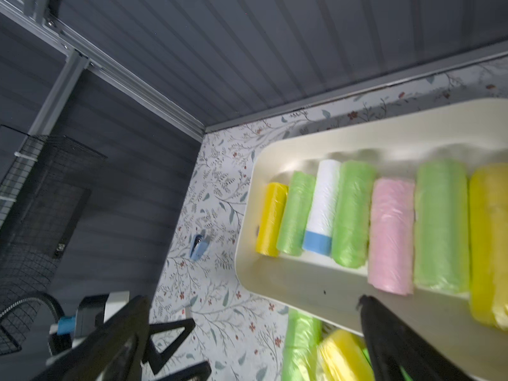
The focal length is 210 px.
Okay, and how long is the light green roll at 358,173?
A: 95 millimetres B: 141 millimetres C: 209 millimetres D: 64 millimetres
B: 141 millimetres
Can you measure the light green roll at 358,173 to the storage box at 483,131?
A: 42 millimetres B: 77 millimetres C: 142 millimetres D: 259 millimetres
C: 142 millimetres
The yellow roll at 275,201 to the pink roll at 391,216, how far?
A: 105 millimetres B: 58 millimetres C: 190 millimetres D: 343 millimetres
C: 190 millimetres
